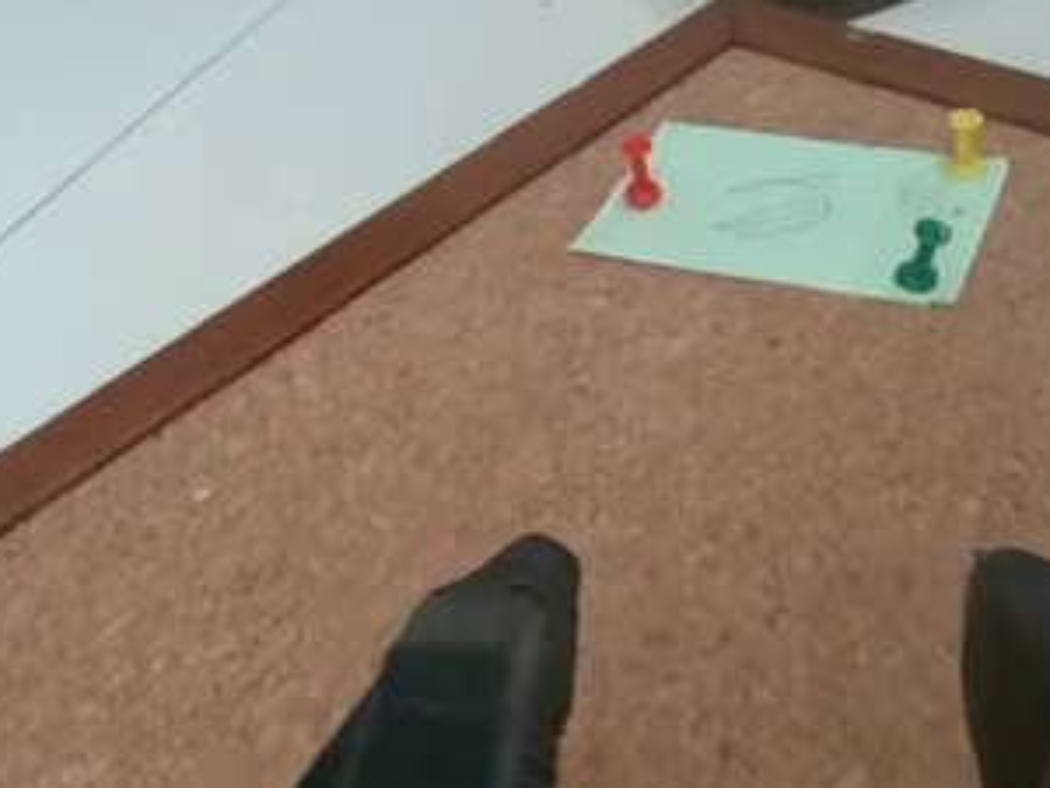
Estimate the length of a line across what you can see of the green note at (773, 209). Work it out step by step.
Physical size ≈ 7.5 cm
Edges: (609, 191), (985, 234)
Size in pixels = √((985 - 609)² + (234 - 191)²) = 378 px
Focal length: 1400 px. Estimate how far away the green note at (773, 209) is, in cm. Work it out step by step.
Distance = focal length × physical size / size in pixels = 1400 × 7.5 / 378 = 27.8 cm
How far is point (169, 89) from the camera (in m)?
0.385
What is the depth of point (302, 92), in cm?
37.1
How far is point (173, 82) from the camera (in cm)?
39.0
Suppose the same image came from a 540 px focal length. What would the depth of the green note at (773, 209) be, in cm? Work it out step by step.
Distance = focal length × physical size / size in pixels = 540 × 7.5 / 378 = 10.7 cm
